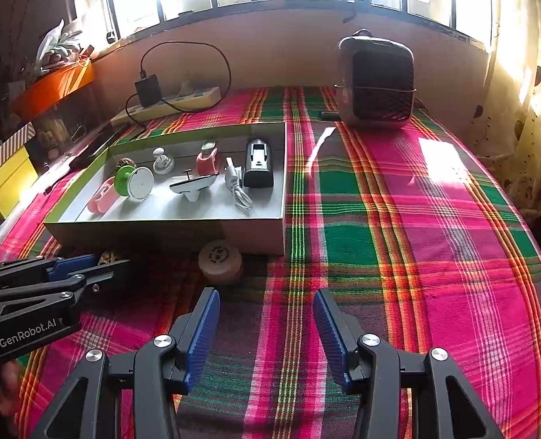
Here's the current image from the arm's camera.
Prompt: Depth estimate for the point at column 163, row 211, please. [centimeters] Round it.
Response: 21 cm

Prompt: need distance the point at column 296, row 272 to the point at column 278, row 91
[centimeters] Round it.
Response: 45 cm

Prompt: In terms of depth, which comes first from the camera: the point at column 75, row 247 or the point at column 227, row 240?
Response: the point at column 227, row 240

